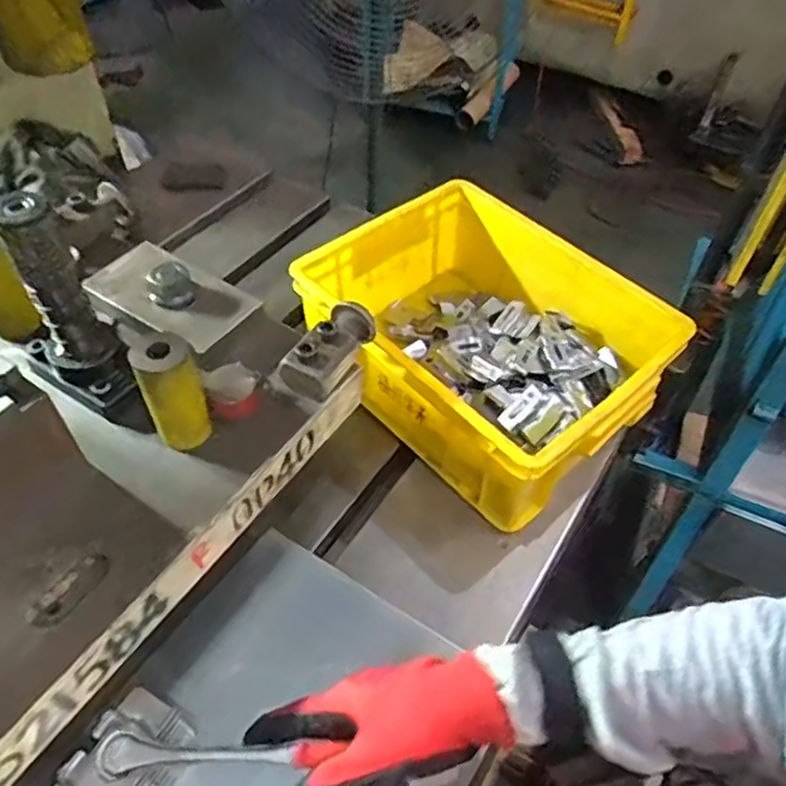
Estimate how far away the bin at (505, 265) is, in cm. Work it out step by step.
Edge pixels: (365, 222), (605, 447)
True size ≈ 35.2 cm
Size in the image = √((605 − 365)² + (447 − 222)²) = 329 px
Focal length ≈ 670 px
Distance from the camera = focal length × true size ÷ size in the image = 670 × 35.2 ÷ 329 = 71.7 cm
